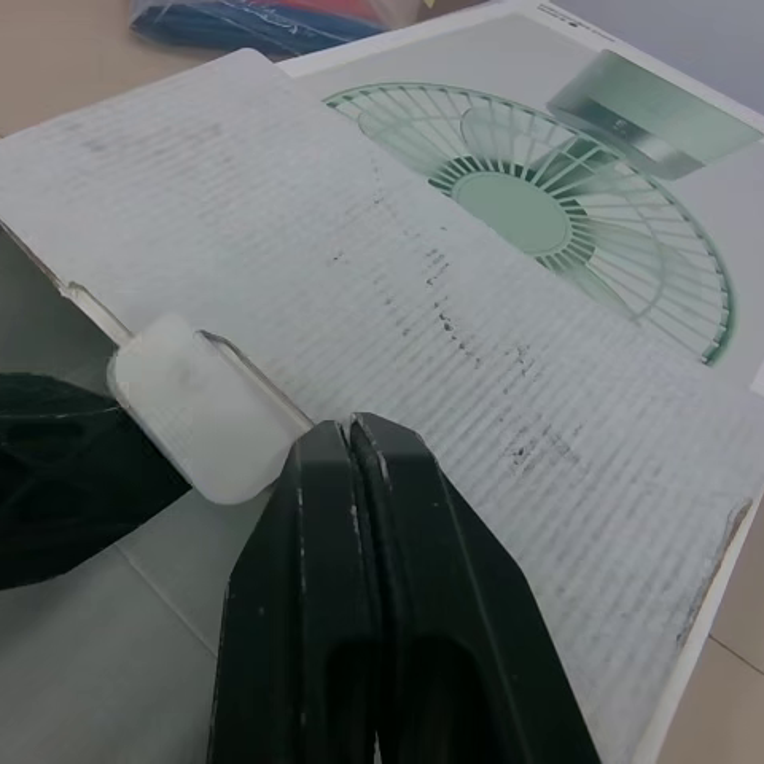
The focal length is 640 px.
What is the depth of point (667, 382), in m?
0.126
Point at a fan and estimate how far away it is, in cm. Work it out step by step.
Position in the image: (561, 194)
Edges: (393, 83), (733, 310)
Size in the image = √((733 − 393)² + (310 − 83)²) = 409 px
Physical size ≈ 10.5 cm
Distance from the camera = focal length × physical size / size in the image = 640 × 10.5 / 409 = 16.4 cm
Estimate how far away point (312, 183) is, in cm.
14.2
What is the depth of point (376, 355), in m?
0.115
